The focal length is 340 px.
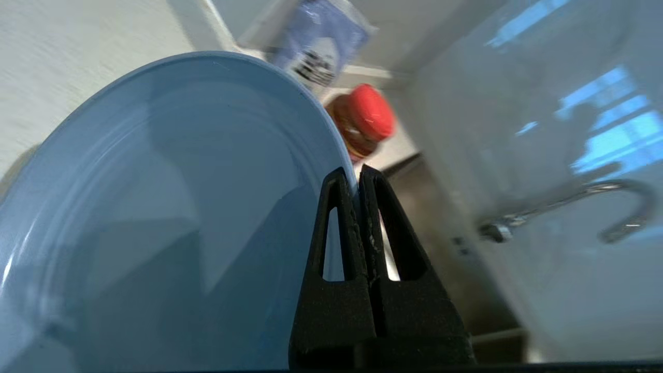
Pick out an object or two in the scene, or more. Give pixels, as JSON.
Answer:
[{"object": "pale blue plate", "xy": [155, 207]}, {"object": "blue packet", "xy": [321, 47]}, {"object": "red lid", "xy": [364, 122]}]

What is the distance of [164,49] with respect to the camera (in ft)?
1.224

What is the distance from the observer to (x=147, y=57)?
1.176 feet
